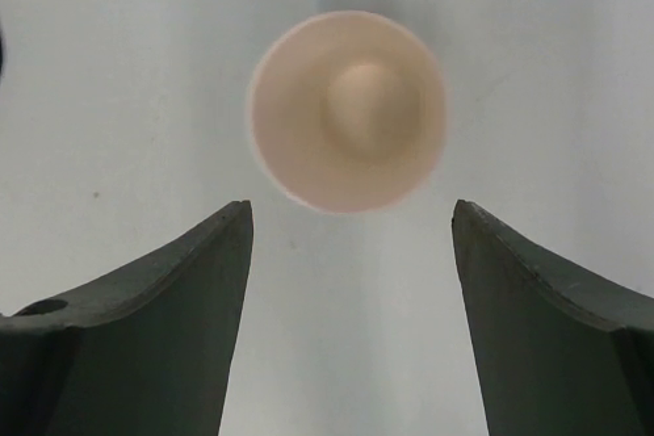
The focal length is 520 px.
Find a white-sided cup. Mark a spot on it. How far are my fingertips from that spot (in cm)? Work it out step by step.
Where the fingertips would meet: at (351, 211), depth ≈ 14.9 cm
White-sided cup: at (347, 100), depth ≈ 32.8 cm
Ahead = object depth - fingertip depth = 32.8 - 14.9 = 17.9 cm
Right of the fingertips ≈ -0.4 cm
Down from the fingertips ≈ -5.0 cm
Straight-line distance = sqrt(ahead^2 + right^2 + down^2) = sqrt(17.9^2 + (-0.4)^2 + (-5.0)^2) = 18.6 cm
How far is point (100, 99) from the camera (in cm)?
35.0
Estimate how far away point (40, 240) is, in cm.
36.5
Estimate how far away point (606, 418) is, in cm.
6.3
